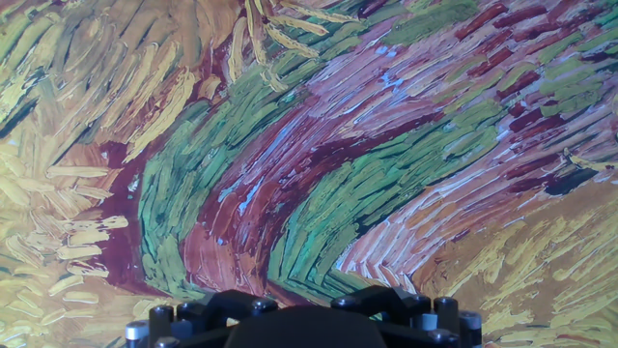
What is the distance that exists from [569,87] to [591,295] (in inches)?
7.97

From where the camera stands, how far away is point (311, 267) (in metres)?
0.418

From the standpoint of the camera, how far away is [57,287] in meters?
0.412

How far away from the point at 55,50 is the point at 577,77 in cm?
50.1

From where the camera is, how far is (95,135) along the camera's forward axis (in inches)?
16.30

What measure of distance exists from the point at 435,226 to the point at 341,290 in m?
0.110

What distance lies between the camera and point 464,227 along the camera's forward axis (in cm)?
42.2

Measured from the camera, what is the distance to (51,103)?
0.413 metres

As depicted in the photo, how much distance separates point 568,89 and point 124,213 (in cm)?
44.3

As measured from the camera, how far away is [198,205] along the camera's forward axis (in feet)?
1.365

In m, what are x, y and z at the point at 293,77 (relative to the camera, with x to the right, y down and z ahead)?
(-0.018, -0.088, 0.419)

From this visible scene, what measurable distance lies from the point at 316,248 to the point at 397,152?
0.121 m

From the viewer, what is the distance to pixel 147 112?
415 mm

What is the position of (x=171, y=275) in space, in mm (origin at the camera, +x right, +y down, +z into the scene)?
(-134, 100, 415)

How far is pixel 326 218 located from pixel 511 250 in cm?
18.0

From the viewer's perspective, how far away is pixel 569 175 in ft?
1.392

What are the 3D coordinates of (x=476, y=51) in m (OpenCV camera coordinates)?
(0.159, -0.114, 0.423)

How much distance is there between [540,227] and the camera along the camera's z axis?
42.3 cm
